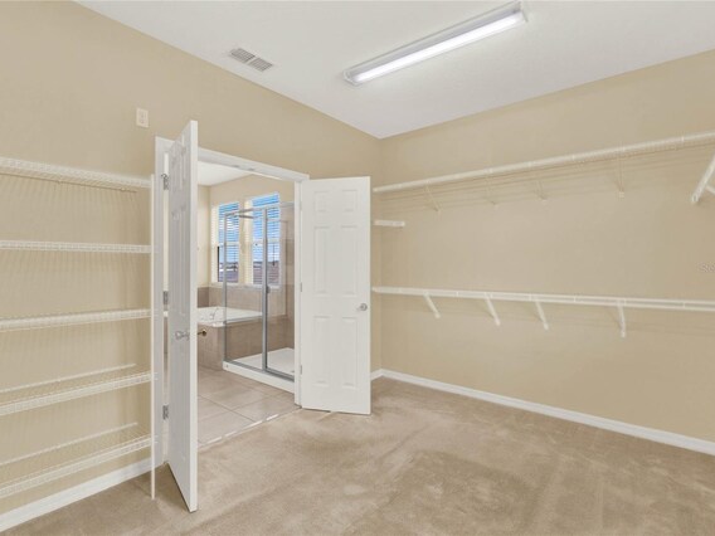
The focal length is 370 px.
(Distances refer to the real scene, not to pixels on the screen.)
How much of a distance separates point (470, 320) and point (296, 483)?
7.69ft

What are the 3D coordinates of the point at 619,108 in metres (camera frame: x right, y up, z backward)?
(2.12, 1.29, -3.12)

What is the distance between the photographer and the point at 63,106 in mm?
2075

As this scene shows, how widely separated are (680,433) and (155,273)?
13.0ft

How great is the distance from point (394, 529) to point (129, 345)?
1.90 m

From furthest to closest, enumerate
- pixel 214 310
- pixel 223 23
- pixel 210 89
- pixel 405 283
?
1. pixel 214 310
2. pixel 405 283
3. pixel 210 89
4. pixel 223 23

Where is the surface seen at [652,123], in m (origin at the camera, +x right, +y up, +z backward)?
(2.28, 1.12, -3.00)

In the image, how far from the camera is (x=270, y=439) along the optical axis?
2871mm

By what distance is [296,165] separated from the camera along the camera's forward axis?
3478 millimetres

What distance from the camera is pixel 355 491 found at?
2.24 m

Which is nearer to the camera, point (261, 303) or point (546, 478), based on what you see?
point (546, 478)

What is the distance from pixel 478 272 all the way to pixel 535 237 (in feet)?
2.00

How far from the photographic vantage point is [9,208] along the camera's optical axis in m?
1.89

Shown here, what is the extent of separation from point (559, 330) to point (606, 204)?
1131 mm

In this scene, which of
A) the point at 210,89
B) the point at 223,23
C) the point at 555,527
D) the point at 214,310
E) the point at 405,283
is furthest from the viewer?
the point at 214,310

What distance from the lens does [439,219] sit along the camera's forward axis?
4.06 m

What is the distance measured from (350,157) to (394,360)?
2.38 m

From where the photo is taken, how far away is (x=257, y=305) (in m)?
4.74

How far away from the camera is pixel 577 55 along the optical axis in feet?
9.23

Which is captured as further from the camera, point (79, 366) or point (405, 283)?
point (405, 283)

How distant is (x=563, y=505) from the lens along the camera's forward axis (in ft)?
7.12

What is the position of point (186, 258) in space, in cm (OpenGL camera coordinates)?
(-96, 5, -205)

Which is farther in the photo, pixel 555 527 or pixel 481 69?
pixel 481 69
